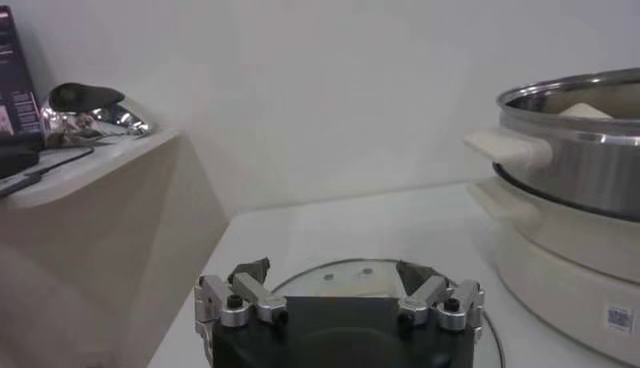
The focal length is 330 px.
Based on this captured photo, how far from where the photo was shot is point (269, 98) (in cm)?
62.6

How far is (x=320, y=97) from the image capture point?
62.2cm

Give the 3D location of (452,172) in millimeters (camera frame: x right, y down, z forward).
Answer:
(269, -27, 673)

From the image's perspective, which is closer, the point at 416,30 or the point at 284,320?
the point at 284,320

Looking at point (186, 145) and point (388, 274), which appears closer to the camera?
point (388, 274)

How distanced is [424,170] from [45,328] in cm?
105.4

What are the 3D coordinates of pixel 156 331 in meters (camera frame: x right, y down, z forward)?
(-0.437, 0.385, 0.863)

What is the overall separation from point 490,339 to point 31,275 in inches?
39.73

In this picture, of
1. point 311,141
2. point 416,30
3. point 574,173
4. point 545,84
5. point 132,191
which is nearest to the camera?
point 574,173

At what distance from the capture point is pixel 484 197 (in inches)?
13.57

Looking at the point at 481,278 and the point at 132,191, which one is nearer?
the point at 481,278

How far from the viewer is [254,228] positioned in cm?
63.3

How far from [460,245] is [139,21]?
65.8cm

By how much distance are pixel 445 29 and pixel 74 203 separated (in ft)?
2.760

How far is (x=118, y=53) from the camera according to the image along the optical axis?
601 millimetres

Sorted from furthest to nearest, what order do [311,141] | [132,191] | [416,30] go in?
[132,191] > [311,141] > [416,30]

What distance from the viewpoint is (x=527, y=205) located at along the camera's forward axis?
0.304 metres

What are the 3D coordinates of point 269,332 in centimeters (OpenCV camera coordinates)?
(-2.2, 6.2, 13.9)

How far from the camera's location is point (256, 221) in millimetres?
660

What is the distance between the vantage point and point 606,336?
28.4cm

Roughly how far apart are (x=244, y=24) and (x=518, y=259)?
0.551 meters

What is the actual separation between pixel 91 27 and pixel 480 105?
28.64 inches

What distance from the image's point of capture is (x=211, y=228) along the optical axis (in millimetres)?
739
